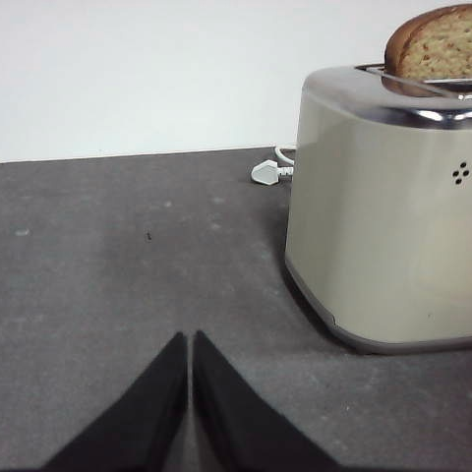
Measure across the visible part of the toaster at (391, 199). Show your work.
True size: about 19.0 cm
Opposite edges: (391, 76), (391, 352)
Size in the image = 352 - 76 = 276 px
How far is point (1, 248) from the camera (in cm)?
48.3
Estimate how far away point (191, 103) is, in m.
0.728
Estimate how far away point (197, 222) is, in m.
0.529
